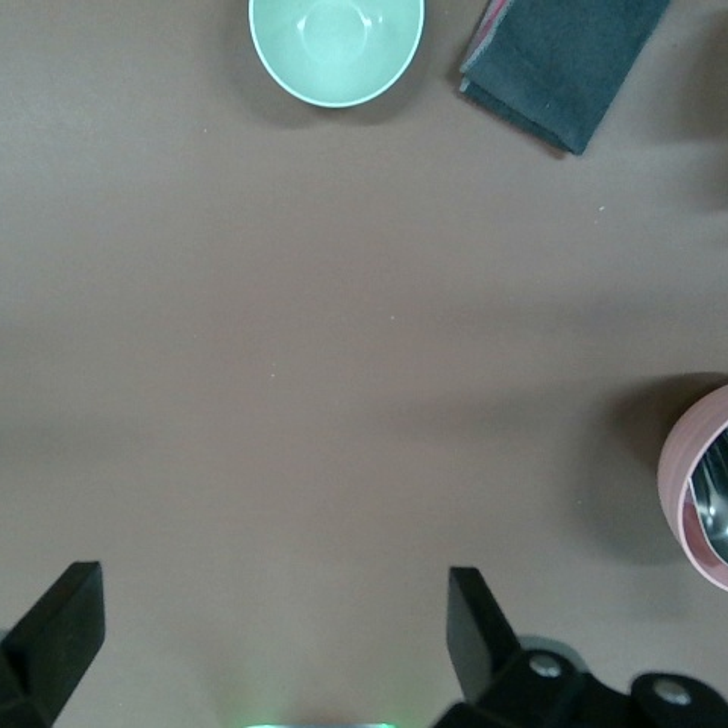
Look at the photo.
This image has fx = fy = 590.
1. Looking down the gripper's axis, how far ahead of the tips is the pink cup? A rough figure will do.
Close to 0.30 metres.
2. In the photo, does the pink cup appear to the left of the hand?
No
